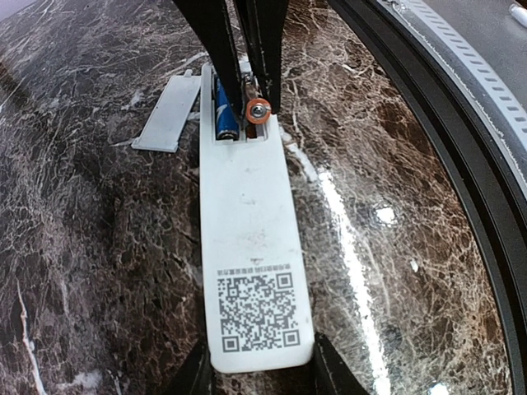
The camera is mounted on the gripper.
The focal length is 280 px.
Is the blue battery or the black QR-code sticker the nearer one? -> the black QR-code sticker
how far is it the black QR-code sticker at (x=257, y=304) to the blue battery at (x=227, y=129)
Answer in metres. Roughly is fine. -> around 0.07m
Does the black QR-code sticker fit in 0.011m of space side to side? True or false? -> false
